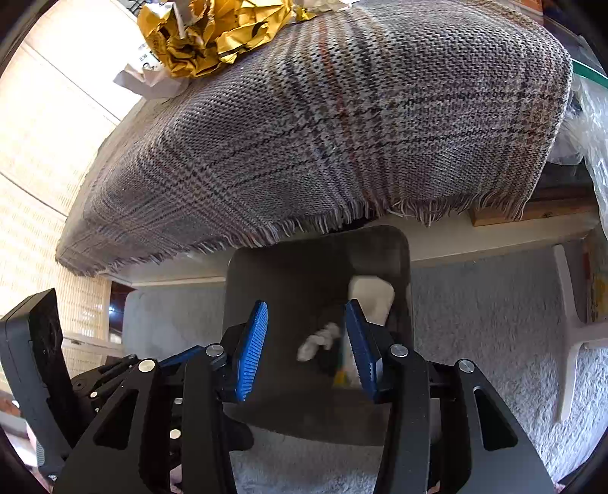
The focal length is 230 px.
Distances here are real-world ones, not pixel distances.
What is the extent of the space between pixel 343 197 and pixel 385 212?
4.4cm

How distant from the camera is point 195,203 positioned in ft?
0.586

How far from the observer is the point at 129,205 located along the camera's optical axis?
0.171 metres

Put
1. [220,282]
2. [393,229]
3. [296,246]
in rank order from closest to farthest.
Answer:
[393,229] → [296,246] → [220,282]

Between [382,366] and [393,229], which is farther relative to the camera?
[393,229]

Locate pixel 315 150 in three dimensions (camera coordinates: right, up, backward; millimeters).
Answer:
(7, 58, -127)

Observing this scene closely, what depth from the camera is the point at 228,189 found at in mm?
162

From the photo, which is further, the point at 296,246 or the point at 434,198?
the point at 296,246

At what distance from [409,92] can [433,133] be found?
31mm

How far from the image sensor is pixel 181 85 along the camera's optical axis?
138mm

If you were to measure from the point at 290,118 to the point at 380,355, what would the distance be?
0.113 meters

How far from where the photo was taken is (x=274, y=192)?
169 mm

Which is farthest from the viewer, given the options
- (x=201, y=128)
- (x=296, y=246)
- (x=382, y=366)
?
(x=296, y=246)

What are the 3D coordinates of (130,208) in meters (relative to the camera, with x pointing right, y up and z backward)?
(-0.165, 0.039, -0.177)

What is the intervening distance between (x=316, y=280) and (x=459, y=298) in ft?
0.917

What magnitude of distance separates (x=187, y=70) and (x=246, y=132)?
6.9cm

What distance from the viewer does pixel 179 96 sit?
0.471 ft

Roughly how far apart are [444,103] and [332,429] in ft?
0.817

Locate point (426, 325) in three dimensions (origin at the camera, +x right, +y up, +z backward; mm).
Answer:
(206, -126, -339)

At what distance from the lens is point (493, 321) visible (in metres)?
0.286

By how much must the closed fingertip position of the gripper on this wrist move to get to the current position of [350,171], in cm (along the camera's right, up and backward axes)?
(2.9, 8.7, -1.3)

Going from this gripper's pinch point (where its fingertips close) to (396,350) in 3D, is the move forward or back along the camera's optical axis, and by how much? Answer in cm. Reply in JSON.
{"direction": "back", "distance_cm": 5.6}

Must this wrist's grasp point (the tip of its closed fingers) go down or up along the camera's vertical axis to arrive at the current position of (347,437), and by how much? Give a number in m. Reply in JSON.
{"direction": "down", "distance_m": 0.125}

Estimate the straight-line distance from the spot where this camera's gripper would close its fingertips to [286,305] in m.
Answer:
0.096

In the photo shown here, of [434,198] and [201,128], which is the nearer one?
[201,128]

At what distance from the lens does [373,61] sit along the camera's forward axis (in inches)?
2.80

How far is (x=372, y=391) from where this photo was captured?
65mm
